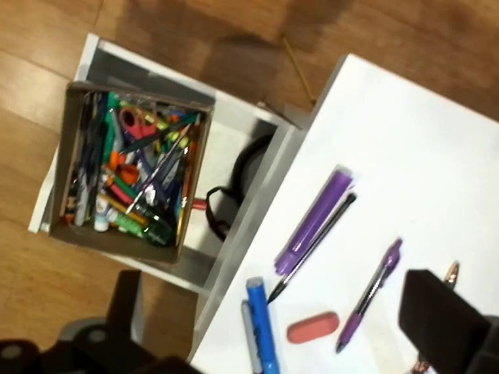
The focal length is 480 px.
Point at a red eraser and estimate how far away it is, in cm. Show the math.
Position in the image: (319, 325)
Opposite edges: (287, 337), (339, 319)
Size in the image = √((339 - 287)² + (337 - 319)²) = 55 px
Real size ≈ 5.9 cm
Depth = focal length × real size / size in the image = 480 × 5.9 / 55 = 51.5 cm
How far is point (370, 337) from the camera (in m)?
0.53
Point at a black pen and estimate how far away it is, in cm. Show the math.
Position in the image: (334, 218)
Opposite edges: (267, 302), (354, 193)
Size in the image = √((354 - 267)² + (302 - 193)²) = 139 px
Real size ≈ 14.6 cm
Depth = focal length × real size / size in the image = 480 × 14.6 / 139 = 50.4 cm
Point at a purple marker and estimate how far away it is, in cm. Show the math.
Position in the image: (340, 180)
Opposite edges: (279, 274), (347, 169)
Size in the image = √((347 - 279)² + (274 - 169)²) = 125 px
Real size ≈ 12.6 cm
Depth = focal length × real size / size in the image = 480 × 12.6 / 125 = 48.4 cm
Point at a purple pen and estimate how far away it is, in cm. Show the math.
Position in the image: (389, 260)
Opposite edges: (337, 353), (402, 240)
Size in the image = √((402 - 337)² + (353 - 240)²) = 130 px
Real size ≈ 14.4 cm
Depth = focal length × real size / size in the image = 480 × 14.4 / 130 = 53.2 cm
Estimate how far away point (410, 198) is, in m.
0.48
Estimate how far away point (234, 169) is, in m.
0.85
